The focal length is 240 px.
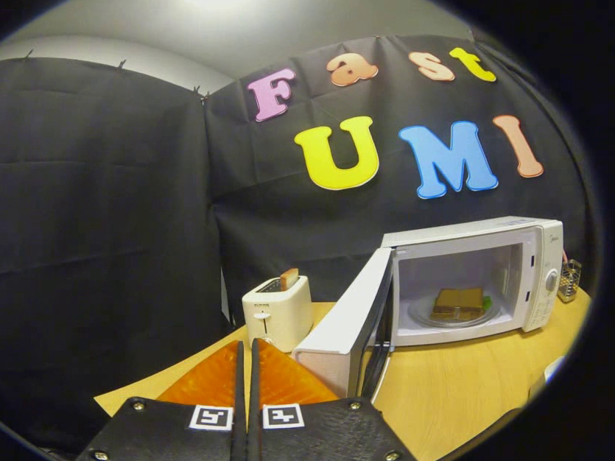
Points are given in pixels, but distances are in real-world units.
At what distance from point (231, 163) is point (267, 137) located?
0.720 ft

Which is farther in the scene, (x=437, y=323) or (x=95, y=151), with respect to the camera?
(x=95, y=151)

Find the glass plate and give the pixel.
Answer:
[455,323]

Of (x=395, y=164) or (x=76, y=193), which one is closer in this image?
(x=76, y=193)

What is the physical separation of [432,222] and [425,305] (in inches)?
14.68

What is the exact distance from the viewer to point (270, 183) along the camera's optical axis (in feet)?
3.239

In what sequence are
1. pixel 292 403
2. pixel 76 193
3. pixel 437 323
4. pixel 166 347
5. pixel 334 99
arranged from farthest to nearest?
pixel 334 99 → pixel 166 347 → pixel 76 193 → pixel 437 323 → pixel 292 403

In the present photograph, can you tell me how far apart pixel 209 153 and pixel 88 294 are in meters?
0.926

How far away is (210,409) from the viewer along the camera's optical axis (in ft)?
0.187

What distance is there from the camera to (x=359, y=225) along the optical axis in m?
0.870

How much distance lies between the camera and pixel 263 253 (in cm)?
100.5

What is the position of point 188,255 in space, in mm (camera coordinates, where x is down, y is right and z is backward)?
(115, -475, -884)

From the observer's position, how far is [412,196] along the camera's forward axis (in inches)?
31.26

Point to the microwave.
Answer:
(471, 279)

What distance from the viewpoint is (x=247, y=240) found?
3.362ft

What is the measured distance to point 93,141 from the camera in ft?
1.811

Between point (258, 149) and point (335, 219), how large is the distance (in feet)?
1.613

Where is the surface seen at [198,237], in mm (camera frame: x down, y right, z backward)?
(30, -456, -941)

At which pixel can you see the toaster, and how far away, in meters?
[278,313], 0.502 meters

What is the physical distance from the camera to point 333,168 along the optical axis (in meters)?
0.898
